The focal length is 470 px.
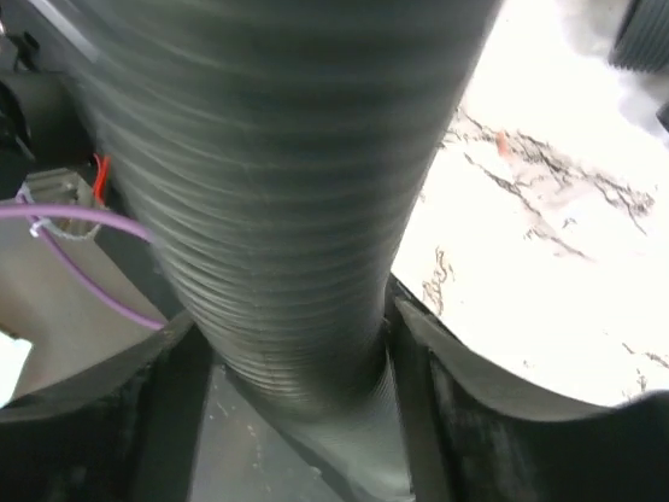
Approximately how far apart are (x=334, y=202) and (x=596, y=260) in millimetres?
202

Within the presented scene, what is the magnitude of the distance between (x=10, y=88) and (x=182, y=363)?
24.3 centimetres

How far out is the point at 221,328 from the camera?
0.348ft

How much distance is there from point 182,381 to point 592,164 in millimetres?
201

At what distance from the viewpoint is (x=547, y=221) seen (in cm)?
23.4

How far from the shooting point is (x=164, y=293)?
1.150ft

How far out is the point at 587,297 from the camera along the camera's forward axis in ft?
0.78

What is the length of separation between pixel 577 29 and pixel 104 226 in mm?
326

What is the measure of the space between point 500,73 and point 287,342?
178mm

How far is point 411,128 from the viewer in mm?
73

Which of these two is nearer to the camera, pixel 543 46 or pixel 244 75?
pixel 244 75

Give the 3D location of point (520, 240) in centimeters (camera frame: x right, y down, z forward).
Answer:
(9.4, -0.5, 24.3)

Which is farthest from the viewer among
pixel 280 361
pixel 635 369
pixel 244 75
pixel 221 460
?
pixel 221 460

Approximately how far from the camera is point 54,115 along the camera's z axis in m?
0.28

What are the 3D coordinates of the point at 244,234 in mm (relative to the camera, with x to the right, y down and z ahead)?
(-15, -3, 79)

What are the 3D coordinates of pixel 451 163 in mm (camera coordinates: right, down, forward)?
(60, -45, 243)

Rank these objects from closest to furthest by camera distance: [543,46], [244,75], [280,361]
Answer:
[244,75]
[280,361]
[543,46]

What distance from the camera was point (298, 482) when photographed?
36.1 centimetres

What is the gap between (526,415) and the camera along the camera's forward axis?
0.06m

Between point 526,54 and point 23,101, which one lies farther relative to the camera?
point 23,101

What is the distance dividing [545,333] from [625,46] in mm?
144

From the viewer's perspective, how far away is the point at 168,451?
0.10 meters

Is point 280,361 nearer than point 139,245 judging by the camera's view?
Yes
